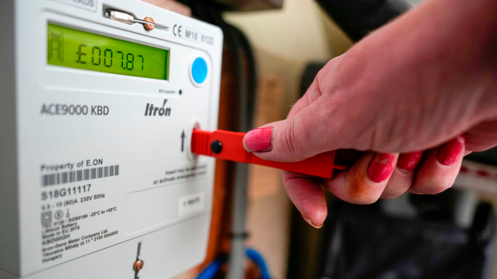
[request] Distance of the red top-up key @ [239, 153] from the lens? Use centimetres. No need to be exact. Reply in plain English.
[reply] Close to 22 cm.
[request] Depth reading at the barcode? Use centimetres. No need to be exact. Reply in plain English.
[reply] 19 cm.
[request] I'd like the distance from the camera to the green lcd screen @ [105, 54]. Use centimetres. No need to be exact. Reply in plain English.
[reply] Roughly 19 cm from the viewpoint.
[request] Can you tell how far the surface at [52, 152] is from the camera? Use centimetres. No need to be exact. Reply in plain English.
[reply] Somewhere near 17 cm.
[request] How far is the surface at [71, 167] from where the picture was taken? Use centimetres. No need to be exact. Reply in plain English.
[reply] Maybe 18 cm.
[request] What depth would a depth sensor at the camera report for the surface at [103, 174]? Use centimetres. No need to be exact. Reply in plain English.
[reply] About 20 cm from the camera.
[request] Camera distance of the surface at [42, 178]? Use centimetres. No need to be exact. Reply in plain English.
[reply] 17 cm or so.
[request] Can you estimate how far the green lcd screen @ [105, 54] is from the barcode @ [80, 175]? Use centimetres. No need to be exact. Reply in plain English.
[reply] Just about 6 cm.
